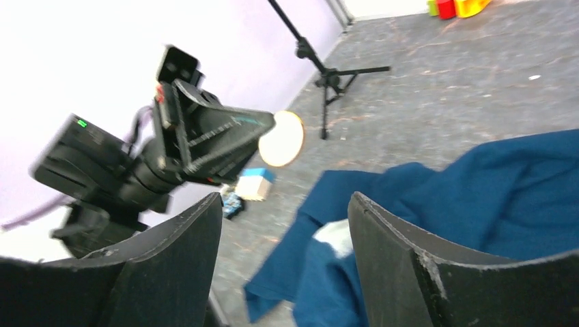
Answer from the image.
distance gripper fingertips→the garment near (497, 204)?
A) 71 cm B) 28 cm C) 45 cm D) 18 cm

B

